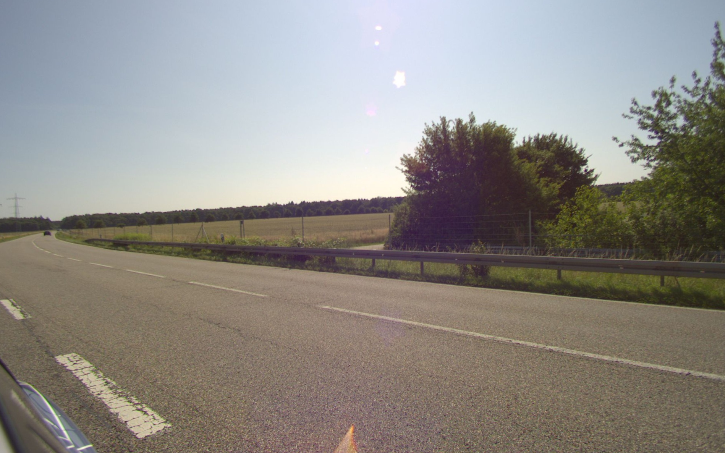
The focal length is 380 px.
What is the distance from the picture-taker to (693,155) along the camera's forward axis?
14932 mm

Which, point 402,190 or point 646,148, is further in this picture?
point 402,190

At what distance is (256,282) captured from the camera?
11.3 m

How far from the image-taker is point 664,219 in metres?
15.3

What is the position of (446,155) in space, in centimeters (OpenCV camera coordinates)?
(459, -380, 2095)

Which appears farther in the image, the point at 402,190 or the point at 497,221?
the point at 402,190

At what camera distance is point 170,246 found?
25.0 metres

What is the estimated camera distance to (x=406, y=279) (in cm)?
1129

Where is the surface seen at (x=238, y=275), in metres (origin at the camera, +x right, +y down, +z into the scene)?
(-4.35, 1.65, 13.30)

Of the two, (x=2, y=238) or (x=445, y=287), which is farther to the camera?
(x=2, y=238)

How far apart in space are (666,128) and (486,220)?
7.96m

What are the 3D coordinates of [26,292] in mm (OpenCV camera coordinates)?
(-8820, 1679, 9871)

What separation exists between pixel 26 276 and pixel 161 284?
684 centimetres

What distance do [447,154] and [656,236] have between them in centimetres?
981

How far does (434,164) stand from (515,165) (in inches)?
175

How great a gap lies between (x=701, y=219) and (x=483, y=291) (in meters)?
9.84

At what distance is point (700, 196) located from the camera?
1405cm

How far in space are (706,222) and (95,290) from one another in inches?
759

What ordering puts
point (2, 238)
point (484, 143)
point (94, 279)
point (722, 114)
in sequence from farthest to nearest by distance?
1. point (2, 238)
2. point (484, 143)
3. point (722, 114)
4. point (94, 279)

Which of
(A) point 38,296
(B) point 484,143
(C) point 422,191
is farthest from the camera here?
(C) point 422,191

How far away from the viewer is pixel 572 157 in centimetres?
4021

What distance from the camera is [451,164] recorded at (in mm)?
19671

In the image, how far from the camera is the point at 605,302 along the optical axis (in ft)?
24.9
